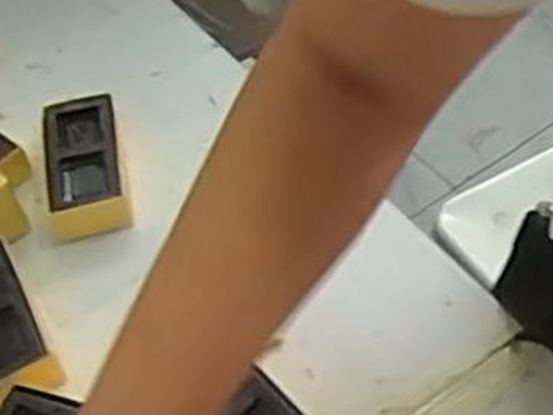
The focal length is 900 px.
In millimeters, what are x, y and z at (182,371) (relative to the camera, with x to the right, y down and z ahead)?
(-30, 53, 295)

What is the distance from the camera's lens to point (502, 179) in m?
0.999

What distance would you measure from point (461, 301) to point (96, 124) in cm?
30.3

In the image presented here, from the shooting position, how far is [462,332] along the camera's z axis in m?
0.565

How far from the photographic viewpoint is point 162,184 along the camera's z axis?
26.24 inches

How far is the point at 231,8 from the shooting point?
1.110 m

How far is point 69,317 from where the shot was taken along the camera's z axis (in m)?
0.614

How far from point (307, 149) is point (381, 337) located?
0.910 feet

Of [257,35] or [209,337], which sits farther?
[257,35]

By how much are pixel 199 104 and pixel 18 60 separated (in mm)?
168

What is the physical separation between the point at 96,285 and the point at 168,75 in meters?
0.206

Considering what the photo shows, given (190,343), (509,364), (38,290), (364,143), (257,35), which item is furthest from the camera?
(257,35)

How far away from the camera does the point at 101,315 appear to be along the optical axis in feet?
1.993

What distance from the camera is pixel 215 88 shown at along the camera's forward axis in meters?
0.730

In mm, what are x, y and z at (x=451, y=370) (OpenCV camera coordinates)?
(106, 98, 546)

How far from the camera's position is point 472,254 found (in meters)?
1.024

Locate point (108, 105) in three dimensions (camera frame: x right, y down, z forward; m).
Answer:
(-0.129, -0.079, 0.696)

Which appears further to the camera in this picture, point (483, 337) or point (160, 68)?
point (160, 68)

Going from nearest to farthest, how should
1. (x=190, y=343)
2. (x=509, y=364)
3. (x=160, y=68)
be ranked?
(x=190, y=343) → (x=509, y=364) → (x=160, y=68)

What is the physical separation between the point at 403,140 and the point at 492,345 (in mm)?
241

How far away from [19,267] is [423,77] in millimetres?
392

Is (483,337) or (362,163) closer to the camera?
(362,163)

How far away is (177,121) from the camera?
718 mm
